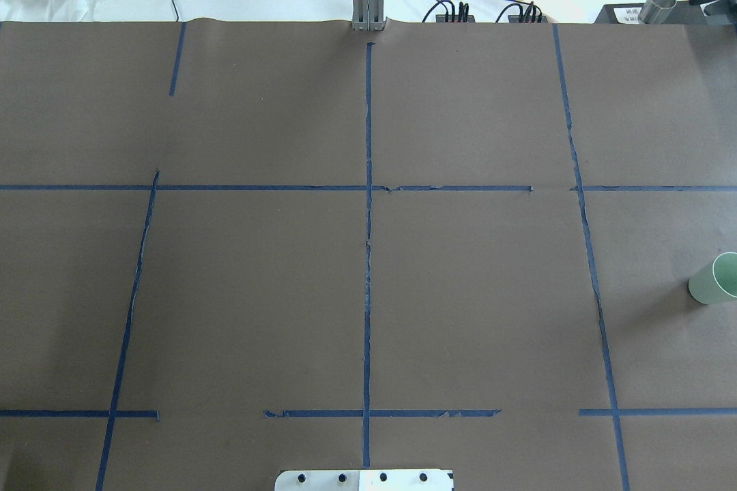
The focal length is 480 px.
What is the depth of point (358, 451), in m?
0.736
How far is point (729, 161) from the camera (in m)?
0.927
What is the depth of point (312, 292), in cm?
82.7
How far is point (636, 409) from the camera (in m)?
0.764
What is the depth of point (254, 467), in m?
0.730
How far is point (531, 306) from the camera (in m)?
0.821
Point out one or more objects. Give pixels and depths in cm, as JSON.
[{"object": "silver metal cup", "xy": [653, 11], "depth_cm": 107.6}, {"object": "aluminium frame post", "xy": [367, 15], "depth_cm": 98.8}]
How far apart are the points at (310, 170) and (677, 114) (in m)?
0.748
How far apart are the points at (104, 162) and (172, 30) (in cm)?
33.6
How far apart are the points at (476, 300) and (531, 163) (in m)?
0.300
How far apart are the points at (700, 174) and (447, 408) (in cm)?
65.6
